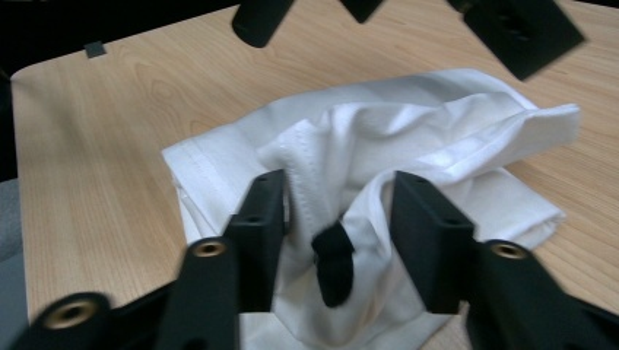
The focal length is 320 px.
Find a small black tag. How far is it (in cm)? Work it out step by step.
Position in the image: (333, 266)
Endpoints: (329, 228), (342, 302)
Span in pixels = √((342 - 329)² + (302 - 228)²) = 75 px
True span ≈ 2.3 cm
Distance from the camera = focal length × true span / span in pixels = 320 × 2.3 / 75 = 9.8 cm
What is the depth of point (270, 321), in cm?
14.3
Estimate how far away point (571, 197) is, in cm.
18.1
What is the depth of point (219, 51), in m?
0.36
